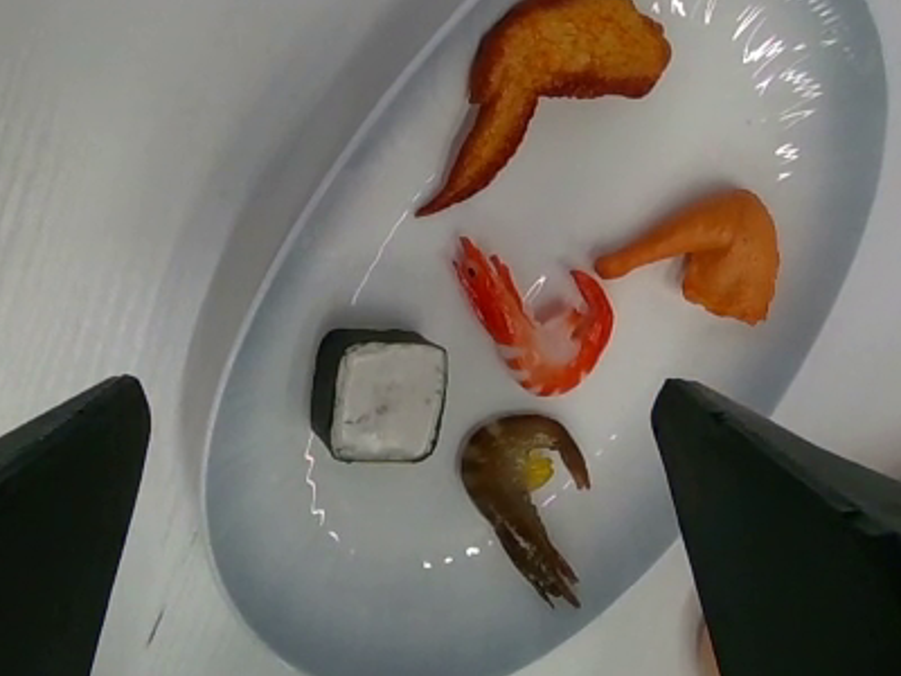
[request] Compare the white plate at [302, 618] and the dark-and-white cube at [381, 395]: which one is farther from the gripper's fingertips?
[reply] white plate
[request] Which horizontal direction in the frame should the gripper slide to line up with the brown shrimp at [521, 483]?
[reply] right
[request] Hey, how would you shift the white plate at [302, 618] so it ends up where the red shrimp at [534, 363] is? Use the camera's left/right, up/down and forward/back. [centimetres] Use signs: + is left and up and forward.
[reply] [-8.2, 8.5, 2.6]
[request] Would the gripper's fingertips be past the brown shrimp at [521, 483] after a 5 cm push forward?
[reply] No
